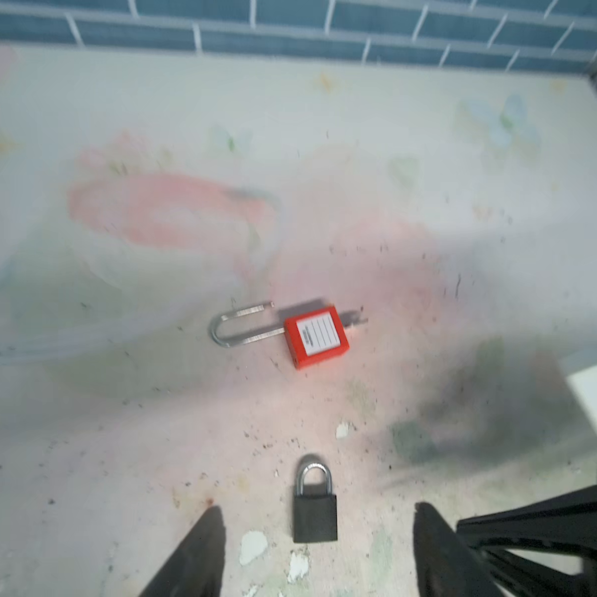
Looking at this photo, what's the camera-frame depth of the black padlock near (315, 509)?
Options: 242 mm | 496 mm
242 mm

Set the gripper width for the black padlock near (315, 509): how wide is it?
33 mm

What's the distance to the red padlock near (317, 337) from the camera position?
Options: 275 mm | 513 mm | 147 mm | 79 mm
275 mm

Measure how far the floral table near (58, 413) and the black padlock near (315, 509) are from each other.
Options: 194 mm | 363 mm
194 mm

